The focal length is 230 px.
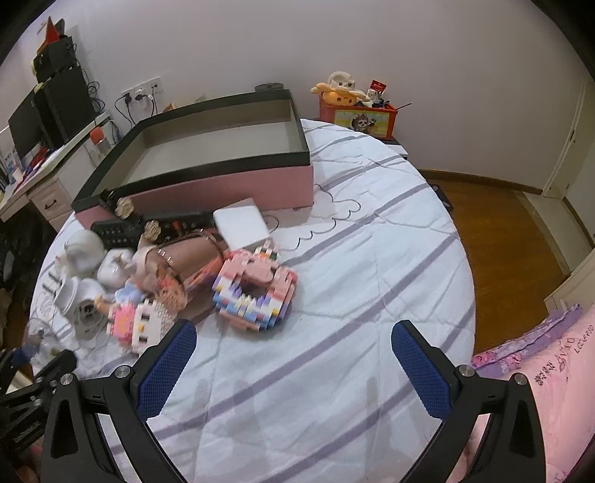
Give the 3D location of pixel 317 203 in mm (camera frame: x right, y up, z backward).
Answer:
(19, 38, -228)

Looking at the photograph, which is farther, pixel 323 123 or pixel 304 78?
pixel 304 78

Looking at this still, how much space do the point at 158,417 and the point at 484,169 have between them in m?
2.110

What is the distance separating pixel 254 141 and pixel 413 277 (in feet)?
0.894

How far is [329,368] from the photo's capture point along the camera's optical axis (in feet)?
0.427

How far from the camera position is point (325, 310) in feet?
0.512

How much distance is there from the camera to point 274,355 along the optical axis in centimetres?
13.6

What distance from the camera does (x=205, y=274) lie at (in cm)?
14.4

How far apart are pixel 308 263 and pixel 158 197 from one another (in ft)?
0.501

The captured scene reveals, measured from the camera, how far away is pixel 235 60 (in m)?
0.807

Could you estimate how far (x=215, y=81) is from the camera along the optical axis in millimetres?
872

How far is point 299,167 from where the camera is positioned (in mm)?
190

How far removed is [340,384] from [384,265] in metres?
0.098

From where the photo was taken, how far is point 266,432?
0.103m

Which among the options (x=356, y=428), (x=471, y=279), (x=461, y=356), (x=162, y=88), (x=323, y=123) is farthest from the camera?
(x=162, y=88)

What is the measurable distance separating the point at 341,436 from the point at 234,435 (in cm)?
6.5

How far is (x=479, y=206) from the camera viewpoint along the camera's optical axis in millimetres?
1259

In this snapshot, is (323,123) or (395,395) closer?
(395,395)

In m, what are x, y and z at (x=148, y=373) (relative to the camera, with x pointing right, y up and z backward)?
(-0.052, -0.045, -0.059)

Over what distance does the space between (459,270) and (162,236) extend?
0.854 feet

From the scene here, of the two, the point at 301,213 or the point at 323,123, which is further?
the point at 323,123

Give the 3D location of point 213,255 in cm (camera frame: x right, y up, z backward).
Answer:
(-5.7, -0.9, -15.2)

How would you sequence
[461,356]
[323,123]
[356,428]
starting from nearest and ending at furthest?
[356,428], [461,356], [323,123]
